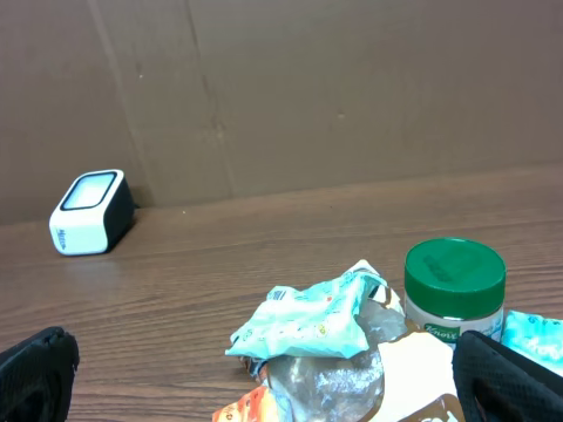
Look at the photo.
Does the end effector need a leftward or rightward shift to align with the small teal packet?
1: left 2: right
2

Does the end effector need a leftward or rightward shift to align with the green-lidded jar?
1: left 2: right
2

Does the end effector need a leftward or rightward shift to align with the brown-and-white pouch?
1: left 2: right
2

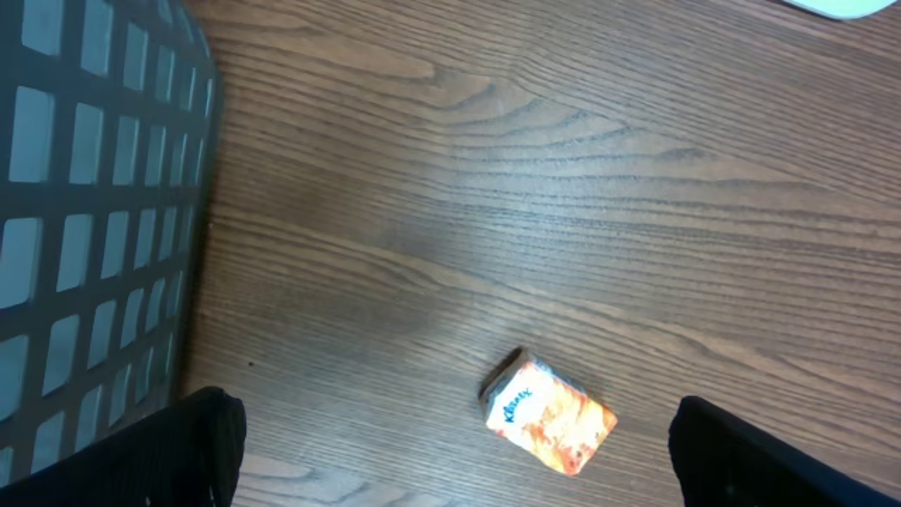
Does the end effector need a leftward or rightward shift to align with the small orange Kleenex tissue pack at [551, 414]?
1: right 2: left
1

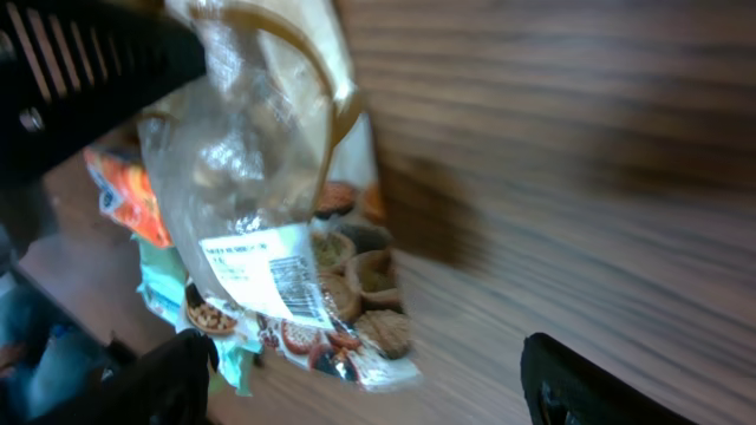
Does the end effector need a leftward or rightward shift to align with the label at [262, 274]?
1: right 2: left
2

